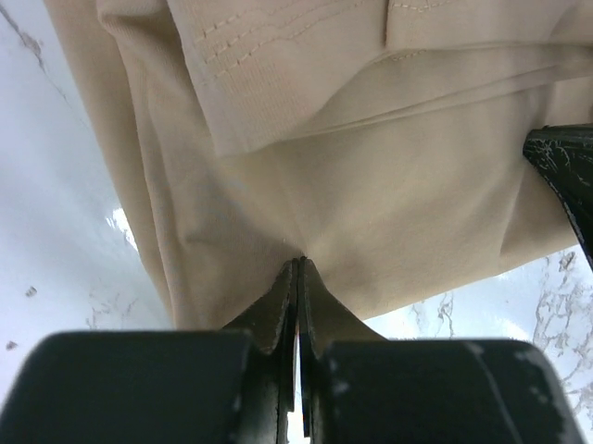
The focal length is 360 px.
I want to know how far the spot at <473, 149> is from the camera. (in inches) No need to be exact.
6 in
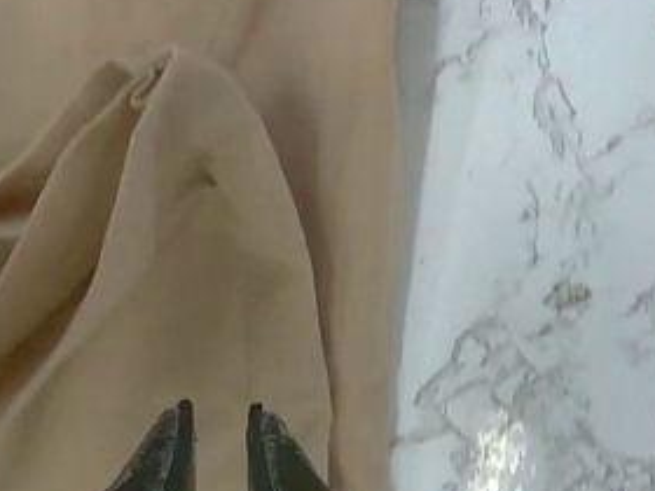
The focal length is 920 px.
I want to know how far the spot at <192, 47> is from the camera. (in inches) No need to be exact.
11 in
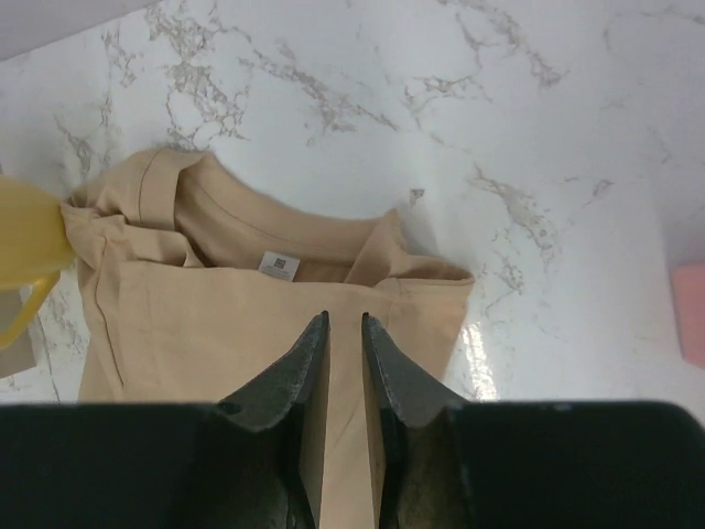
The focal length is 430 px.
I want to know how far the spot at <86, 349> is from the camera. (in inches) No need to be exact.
13 in
